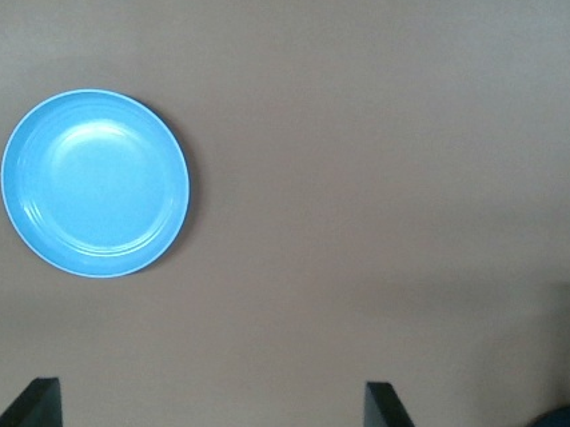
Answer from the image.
Gust hitting the blue plate at (95, 176) on its centre-facing side: would it move left or right in the photo?
[A] right
[B] left
-> B
Which side of the frame should the arm head for if it wants to touch the blue plate at (95, 176): left or right?
[A] left
[B] right
-> A
